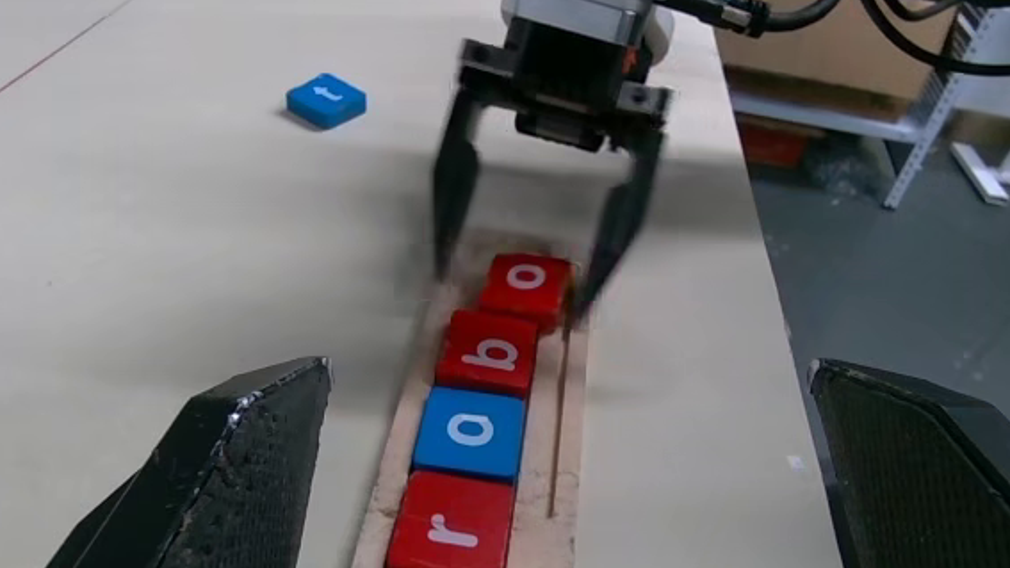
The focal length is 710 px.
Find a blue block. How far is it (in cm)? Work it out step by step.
Position in the image: (469, 435)
Edges: (421, 425), (521, 441)
Size in pixels = √((521 - 421)² + (441 - 425)²) = 101 px
Real size ≈ 3.3 cm
Distance = focal length · real size / size in pixels = 710 · 3.3 / 101 = 23.2 cm
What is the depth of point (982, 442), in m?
0.071
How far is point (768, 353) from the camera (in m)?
0.293
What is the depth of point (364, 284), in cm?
29.0
